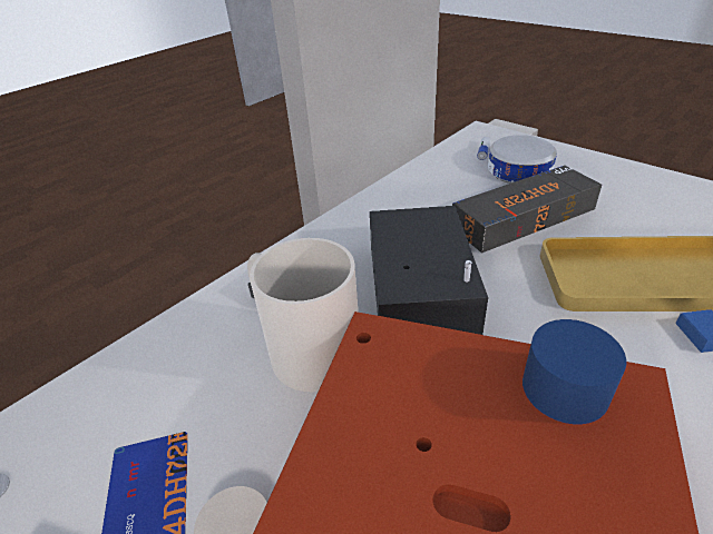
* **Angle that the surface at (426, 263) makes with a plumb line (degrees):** 90
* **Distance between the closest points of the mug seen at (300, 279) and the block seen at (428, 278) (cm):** 2
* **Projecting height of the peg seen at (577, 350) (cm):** 4
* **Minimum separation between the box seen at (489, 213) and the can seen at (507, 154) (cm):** 2
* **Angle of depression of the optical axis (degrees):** 39
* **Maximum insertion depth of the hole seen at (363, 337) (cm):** 1
